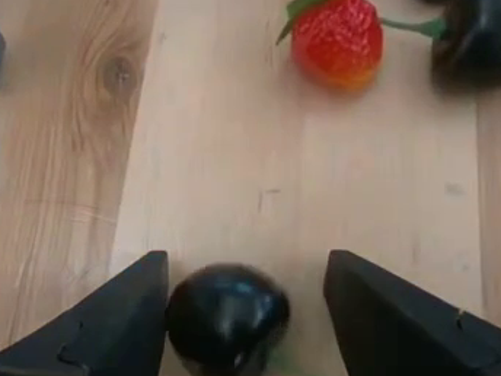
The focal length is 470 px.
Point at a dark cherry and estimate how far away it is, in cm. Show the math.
Position in the image: (226, 327)
Opposite edges: (172, 295), (273, 350)
Size in the image = sqrt((273 - 172)^2 + (350 - 295)^2) = 115 px
Actual size ≈ 2.3 cm
Distance = focal length * actual size / size in the image = 470 * 2.3 / 115 = 9.4 cm
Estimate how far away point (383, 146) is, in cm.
11.8
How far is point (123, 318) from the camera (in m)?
0.071
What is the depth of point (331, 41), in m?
0.110
